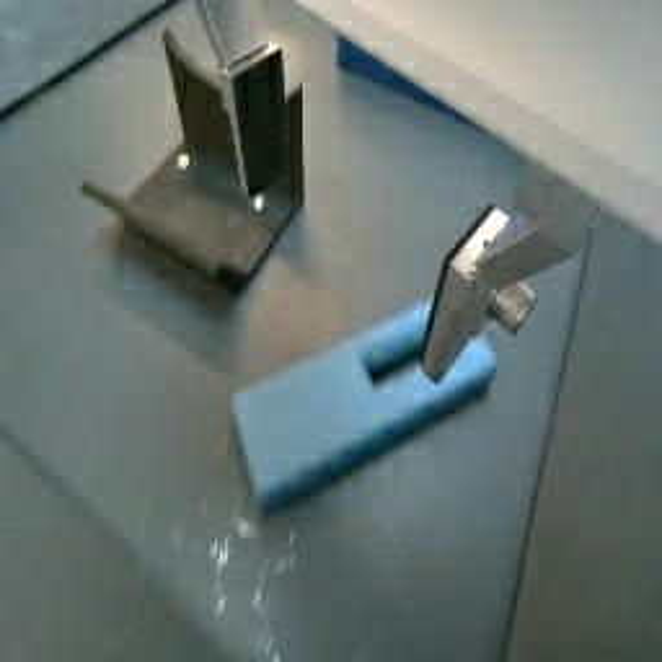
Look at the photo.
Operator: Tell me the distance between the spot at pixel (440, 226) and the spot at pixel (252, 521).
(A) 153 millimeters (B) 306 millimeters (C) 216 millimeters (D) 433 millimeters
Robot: (C) 216 millimeters
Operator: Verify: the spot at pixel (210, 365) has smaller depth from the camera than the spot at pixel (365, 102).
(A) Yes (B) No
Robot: (A) Yes
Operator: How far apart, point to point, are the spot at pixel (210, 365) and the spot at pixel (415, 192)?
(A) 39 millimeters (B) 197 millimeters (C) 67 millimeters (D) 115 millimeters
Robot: (B) 197 millimeters
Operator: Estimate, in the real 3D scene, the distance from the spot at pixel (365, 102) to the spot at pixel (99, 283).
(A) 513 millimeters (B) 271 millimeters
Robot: (B) 271 millimeters
